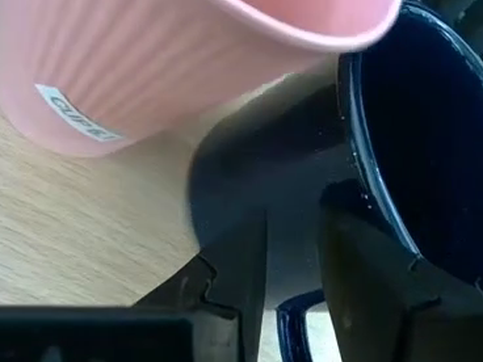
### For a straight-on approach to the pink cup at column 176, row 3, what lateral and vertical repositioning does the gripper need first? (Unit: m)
left: 0.020, up: 0.054

